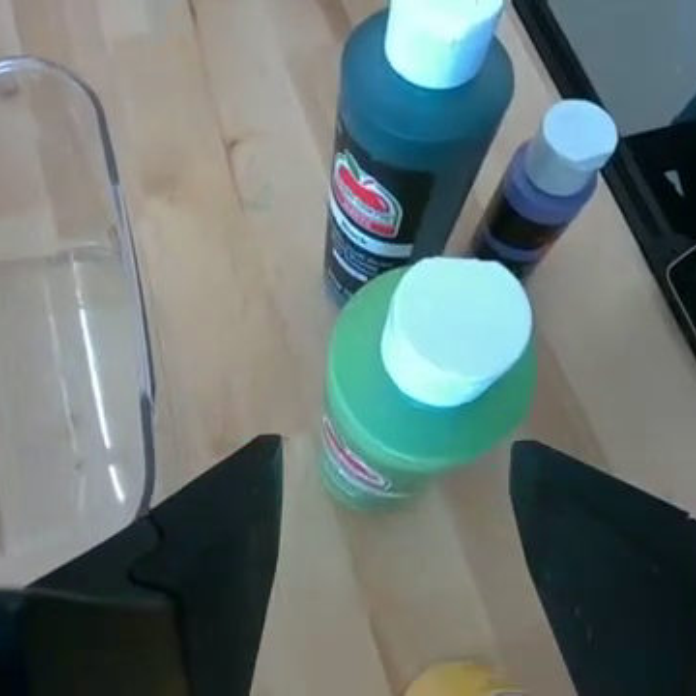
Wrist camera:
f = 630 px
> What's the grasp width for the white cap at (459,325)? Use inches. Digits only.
1.1
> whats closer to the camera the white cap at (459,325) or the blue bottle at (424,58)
white cap
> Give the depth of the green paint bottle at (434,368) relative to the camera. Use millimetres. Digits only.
118
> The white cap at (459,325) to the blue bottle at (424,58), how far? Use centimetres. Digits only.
7.9
